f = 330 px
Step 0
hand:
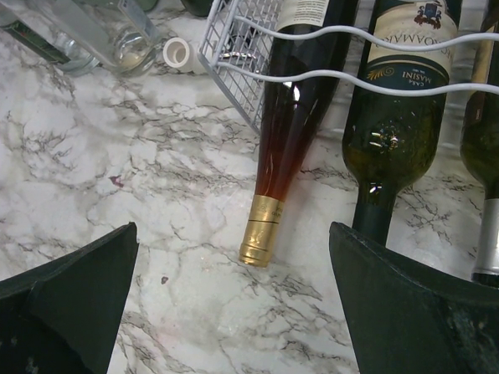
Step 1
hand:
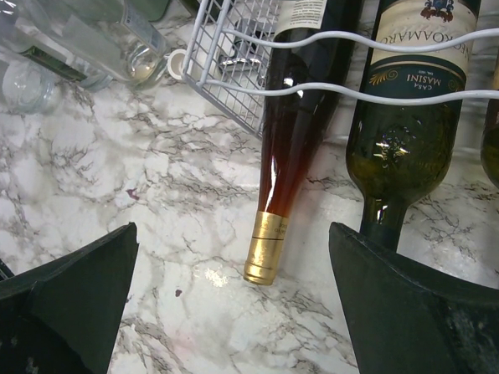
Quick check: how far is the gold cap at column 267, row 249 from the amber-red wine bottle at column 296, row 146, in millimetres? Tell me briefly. Around 92 millimetres.
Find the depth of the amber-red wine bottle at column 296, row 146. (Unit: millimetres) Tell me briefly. Looks like 279 millimetres.
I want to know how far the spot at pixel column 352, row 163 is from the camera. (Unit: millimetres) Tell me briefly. It's roughly 256 millimetres from the lens.
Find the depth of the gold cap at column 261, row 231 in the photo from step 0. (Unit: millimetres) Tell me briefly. Roughly 294 millimetres from the viewpoint.
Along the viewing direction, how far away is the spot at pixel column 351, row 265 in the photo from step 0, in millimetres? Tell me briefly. Looks like 119 millimetres.
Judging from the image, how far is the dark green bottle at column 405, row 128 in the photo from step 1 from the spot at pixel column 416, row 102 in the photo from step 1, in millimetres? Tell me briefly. Estimated: 32 millimetres.
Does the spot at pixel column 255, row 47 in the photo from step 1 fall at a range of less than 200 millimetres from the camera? No.
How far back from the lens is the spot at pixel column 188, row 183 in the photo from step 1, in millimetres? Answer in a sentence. The spot at pixel column 188, row 183 in the photo from step 1 sits about 393 millimetres away.
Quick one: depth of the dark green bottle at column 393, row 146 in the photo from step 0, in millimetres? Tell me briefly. Approximately 254 millimetres.
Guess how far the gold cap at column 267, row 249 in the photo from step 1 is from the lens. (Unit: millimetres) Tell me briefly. That's 283 millimetres.
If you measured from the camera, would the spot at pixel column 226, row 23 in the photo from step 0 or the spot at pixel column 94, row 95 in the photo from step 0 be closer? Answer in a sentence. The spot at pixel column 226, row 23 in the photo from step 0 is nearer.
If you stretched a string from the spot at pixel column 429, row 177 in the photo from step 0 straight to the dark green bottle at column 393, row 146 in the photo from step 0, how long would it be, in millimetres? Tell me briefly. Estimated: 80 millimetres.
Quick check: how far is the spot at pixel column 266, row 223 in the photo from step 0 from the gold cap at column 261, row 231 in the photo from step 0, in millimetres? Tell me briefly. Around 9 millimetres.
